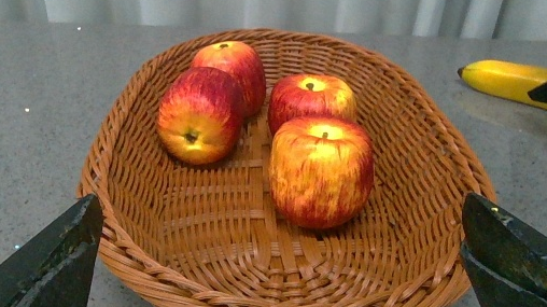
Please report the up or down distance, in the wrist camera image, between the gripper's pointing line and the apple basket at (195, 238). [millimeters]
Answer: 139 down
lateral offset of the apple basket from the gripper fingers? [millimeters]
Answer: 35 to the left
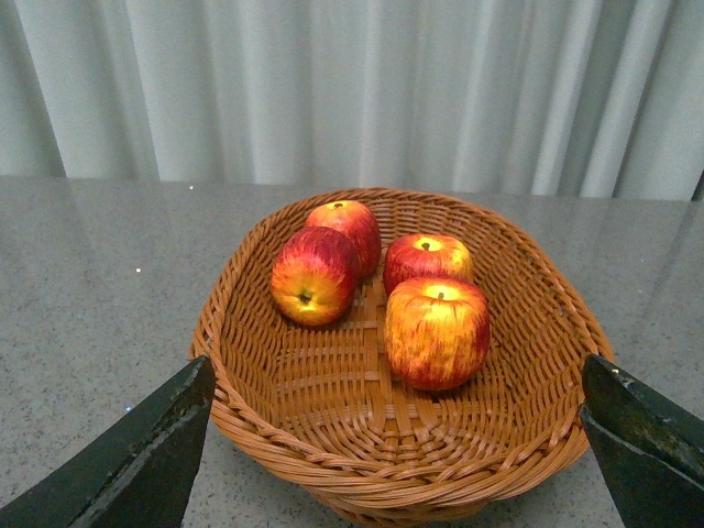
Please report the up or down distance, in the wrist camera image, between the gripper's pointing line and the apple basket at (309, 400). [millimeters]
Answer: 140 down
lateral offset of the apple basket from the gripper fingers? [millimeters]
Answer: 35 to the left
